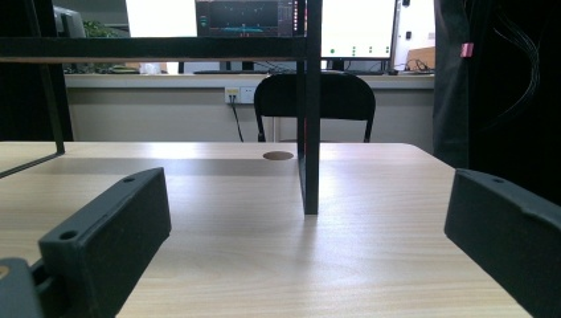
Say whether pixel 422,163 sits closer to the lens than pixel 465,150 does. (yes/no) yes
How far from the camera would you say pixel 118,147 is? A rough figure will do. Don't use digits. five hundred fifteen millimetres
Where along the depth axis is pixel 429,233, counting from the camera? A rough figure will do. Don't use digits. two hundred forty-four millimetres
